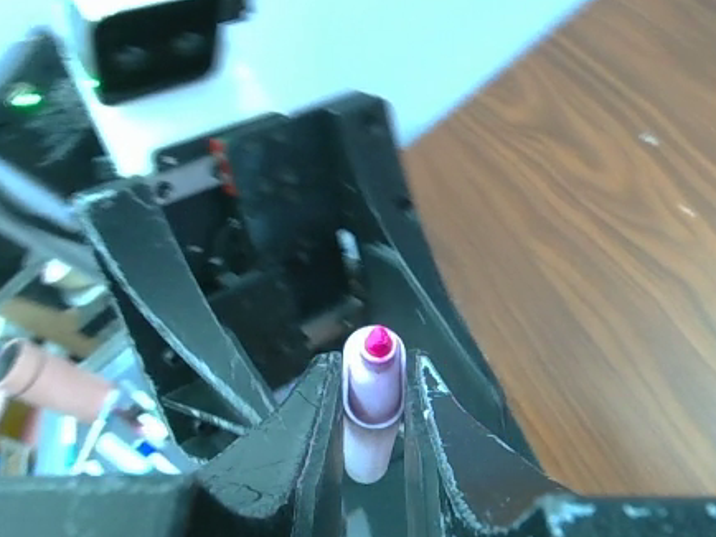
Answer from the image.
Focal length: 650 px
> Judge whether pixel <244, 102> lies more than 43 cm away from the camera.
no
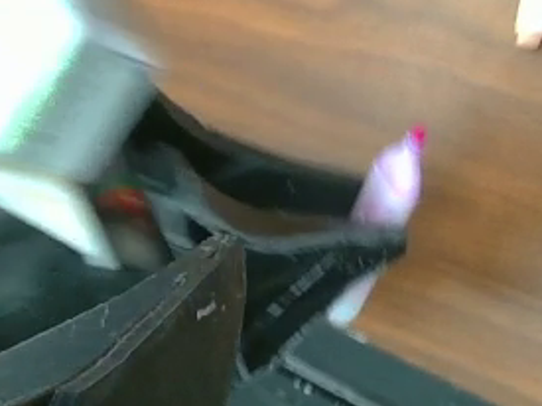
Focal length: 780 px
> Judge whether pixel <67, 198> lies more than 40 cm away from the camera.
no
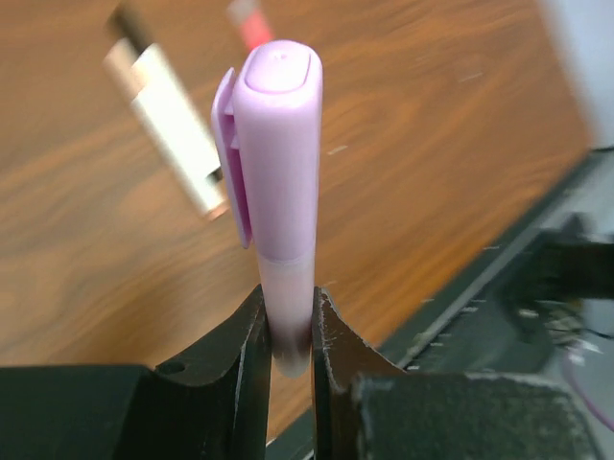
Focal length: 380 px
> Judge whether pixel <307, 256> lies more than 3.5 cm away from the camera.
yes
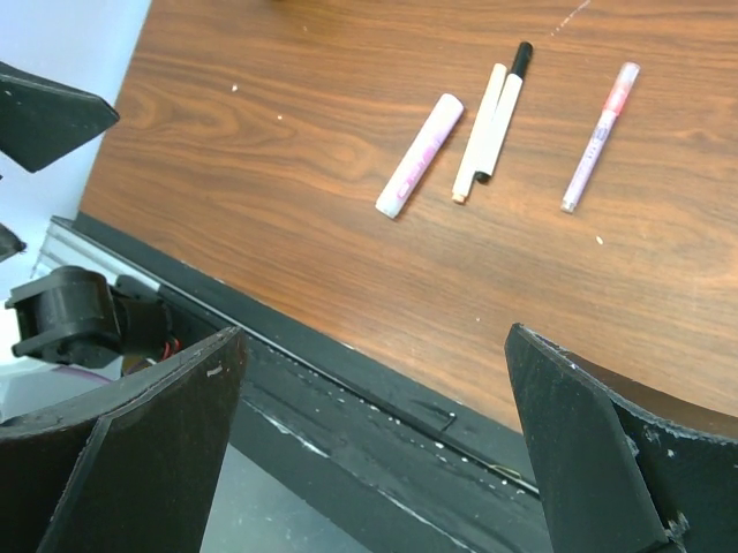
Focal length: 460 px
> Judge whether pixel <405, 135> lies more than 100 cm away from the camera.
no
